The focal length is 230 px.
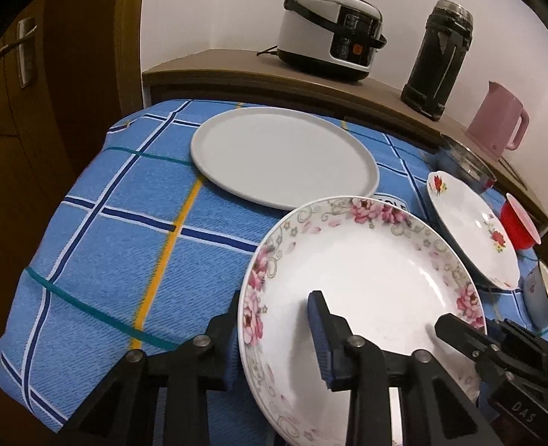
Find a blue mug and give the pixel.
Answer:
(541, 295)

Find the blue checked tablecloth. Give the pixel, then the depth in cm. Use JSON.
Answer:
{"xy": [125, 243], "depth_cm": 13.2}

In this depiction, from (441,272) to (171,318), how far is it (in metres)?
0.194

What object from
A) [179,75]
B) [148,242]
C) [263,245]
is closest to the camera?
[263,245]

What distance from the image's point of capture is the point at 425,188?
0.249 metres

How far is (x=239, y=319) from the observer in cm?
8.7

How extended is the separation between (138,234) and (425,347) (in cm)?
21.4

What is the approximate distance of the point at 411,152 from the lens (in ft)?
1.040

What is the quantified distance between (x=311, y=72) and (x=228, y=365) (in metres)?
0.484

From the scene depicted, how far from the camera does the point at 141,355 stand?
2.46 inches

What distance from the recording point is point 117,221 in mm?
143

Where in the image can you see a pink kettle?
(497, 120)

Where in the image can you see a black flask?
(437, 57)

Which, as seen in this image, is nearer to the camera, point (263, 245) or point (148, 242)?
point (263, 245)

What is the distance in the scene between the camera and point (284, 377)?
91 mm

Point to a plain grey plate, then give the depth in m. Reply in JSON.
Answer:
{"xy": [285, 157], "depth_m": 0.226}

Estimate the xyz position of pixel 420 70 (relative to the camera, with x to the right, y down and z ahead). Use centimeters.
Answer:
(32.9, -35.6, 35.1)

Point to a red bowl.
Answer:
[519, 224]

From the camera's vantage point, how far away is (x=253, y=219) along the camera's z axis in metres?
0.167

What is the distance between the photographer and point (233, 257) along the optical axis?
14.2cm

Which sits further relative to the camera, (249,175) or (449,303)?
(249,175)

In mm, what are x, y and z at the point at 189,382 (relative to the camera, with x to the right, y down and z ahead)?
(-27, 49, 54)

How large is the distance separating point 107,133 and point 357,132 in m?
0.380
